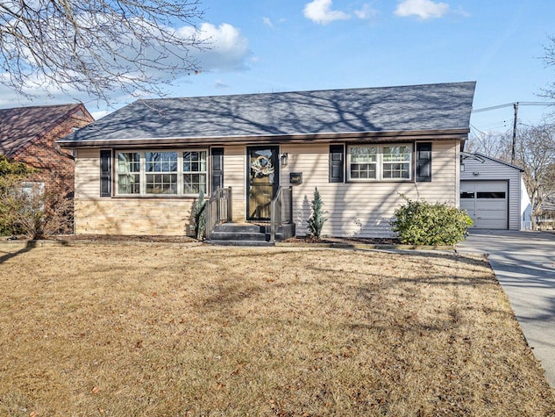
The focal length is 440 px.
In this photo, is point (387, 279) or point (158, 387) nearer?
point (158, 387)

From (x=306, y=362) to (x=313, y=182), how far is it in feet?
28.1

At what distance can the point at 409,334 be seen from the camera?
4.06m

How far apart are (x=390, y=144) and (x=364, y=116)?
136 cm

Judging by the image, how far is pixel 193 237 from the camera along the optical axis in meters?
11.8

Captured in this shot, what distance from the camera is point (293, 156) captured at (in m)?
11.9

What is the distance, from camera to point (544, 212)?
2772 cm

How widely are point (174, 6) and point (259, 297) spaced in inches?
163

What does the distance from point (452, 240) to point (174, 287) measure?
6377 millimetres

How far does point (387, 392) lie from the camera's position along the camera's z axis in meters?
2.94

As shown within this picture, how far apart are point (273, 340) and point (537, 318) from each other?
2865 millimetres

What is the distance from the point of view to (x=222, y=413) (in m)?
2.70

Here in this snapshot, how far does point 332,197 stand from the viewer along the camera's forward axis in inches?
460

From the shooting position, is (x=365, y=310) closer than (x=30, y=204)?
Yes

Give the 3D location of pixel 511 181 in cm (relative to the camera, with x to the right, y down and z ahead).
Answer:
(991, -115, 1856)

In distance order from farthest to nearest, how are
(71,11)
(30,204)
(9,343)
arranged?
(30,204) → (71,11) → (9,343)

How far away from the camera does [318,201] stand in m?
11.1

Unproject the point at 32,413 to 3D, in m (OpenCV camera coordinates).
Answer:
(-1.53, 1.28, 2.73)

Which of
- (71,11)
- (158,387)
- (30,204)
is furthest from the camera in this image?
(30,204)

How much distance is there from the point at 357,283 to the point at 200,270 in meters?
2.49

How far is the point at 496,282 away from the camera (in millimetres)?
6346

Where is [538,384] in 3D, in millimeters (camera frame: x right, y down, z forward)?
(1794, 1210, 3008)

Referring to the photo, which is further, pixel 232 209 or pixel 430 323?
pixel 232 209
